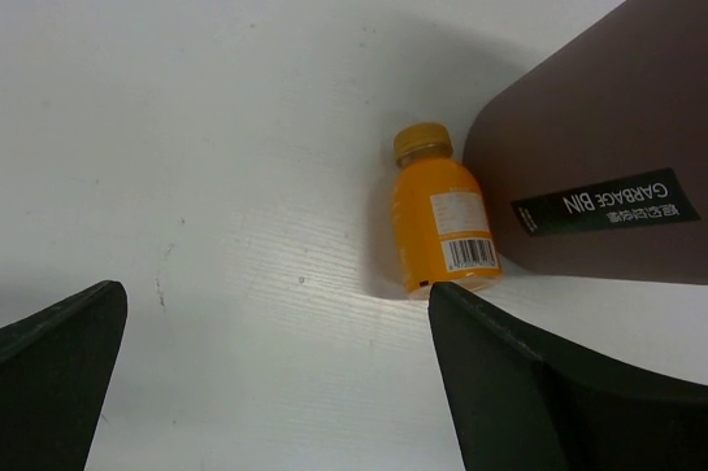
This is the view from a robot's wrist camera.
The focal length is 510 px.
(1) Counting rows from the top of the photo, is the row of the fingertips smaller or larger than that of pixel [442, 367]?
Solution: Smaller
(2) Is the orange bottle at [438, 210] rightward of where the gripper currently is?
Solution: Yes
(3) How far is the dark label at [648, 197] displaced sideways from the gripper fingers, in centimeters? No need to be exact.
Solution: Right by 17cm
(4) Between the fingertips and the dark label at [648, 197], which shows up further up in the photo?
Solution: The dark label at [648, 197]
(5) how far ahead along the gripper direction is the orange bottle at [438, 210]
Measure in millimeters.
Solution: 131mm
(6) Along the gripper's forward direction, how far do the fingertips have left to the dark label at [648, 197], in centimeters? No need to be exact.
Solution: 8cm
